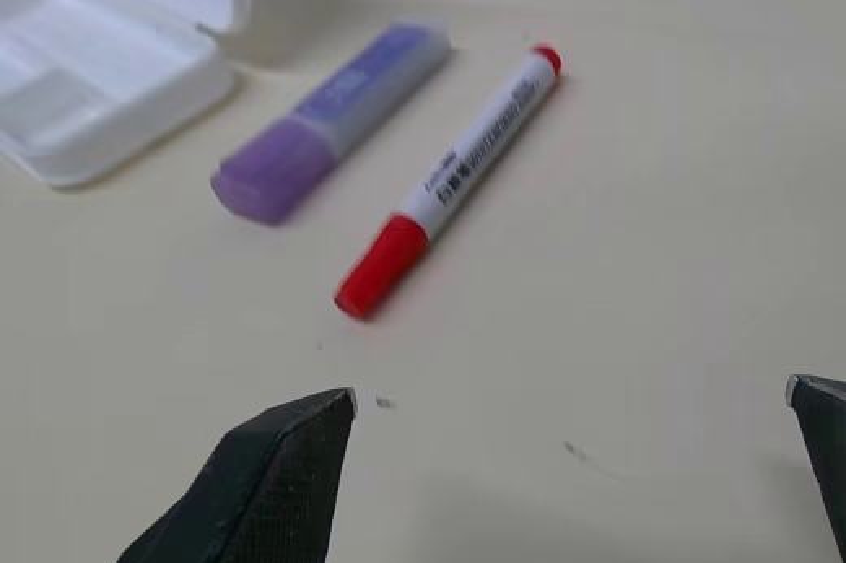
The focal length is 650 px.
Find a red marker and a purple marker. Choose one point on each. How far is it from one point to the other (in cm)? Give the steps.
Red marker: pixel (414, 226), depth ≈ 18.9 cm
Purple marker: pixel (262, 183), depth ≈ 20.6 cm
Gap in the image plane ≈ 5.4 cm
Depth gap = 20.6 - 18.9 = 1.7 cm
Straight-line distance = sqrt(gap in the image plane^2 + depth gap^2) = sqrt(5.4^2 + 1.7^2) = 5.7 cm
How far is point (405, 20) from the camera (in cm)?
28.0
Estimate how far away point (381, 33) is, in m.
0.252
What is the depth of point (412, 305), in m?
0.183
